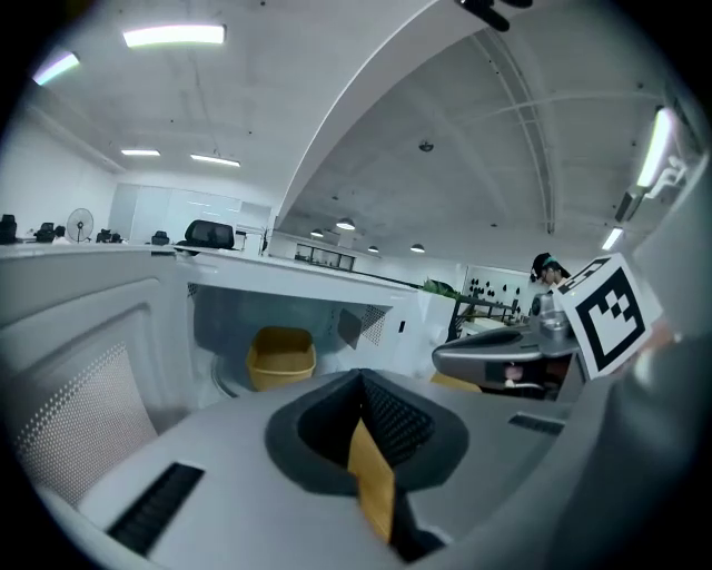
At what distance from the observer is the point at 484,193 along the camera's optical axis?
277.3 centimetres

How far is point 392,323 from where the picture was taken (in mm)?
280

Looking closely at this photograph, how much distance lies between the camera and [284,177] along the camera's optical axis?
166.40 inches

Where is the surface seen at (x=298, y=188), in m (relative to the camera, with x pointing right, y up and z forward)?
(-0.919, 1.562, 2.419)

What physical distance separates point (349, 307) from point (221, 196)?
5.43 metres

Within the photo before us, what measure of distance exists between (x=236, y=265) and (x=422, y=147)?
8.495ft

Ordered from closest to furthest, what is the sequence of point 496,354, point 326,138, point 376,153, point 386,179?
point 496,354 → point 326,138 → point 376,153 → point 386,179

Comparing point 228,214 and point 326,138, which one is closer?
point 326,138

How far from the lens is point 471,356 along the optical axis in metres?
0.12

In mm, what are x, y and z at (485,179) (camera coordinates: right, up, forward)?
(2495, 2017, 2408)

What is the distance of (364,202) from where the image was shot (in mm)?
4747

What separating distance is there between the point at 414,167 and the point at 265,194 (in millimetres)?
4016

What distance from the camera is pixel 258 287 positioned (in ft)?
0.52

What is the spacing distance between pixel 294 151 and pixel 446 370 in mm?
4675

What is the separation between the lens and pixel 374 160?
115.63 inches

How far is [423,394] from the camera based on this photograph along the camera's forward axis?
0.227 ft

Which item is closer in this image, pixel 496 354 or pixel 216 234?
pixel 496 354

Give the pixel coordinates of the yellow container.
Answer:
[279, 356]
